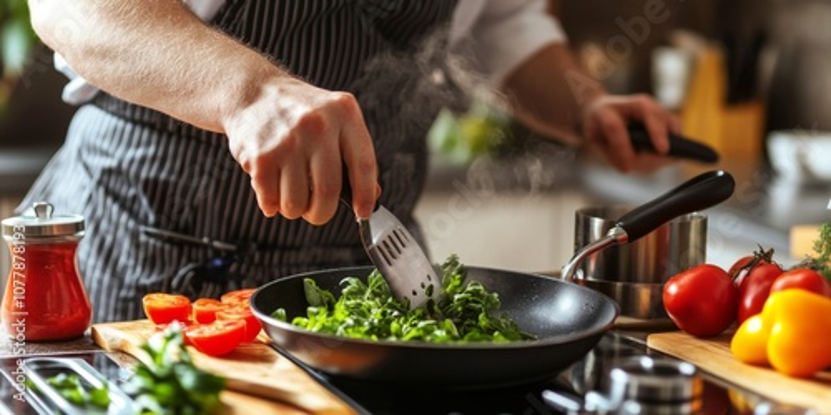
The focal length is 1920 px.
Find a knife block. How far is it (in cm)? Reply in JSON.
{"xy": [718, 113], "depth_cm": 308.2}
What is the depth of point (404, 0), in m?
1.88
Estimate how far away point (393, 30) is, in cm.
191.6
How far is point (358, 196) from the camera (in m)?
1.46
